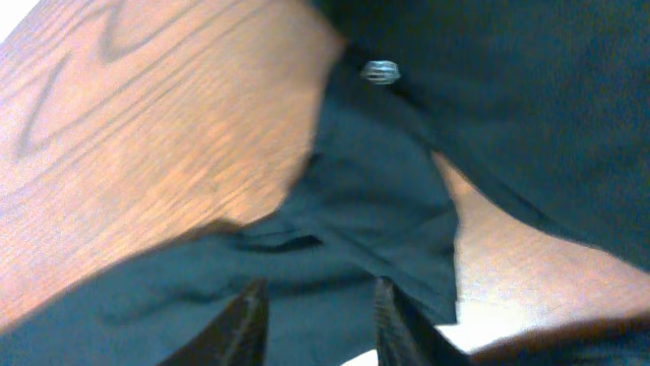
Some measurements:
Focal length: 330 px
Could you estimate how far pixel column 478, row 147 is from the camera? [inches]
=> 7.9in
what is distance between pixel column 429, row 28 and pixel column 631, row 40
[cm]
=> 10.3cm
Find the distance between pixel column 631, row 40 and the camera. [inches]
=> 6.8in
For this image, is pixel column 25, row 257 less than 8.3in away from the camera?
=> No
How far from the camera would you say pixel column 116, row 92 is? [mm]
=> 285mm
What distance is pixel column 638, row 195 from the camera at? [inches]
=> 7.0in
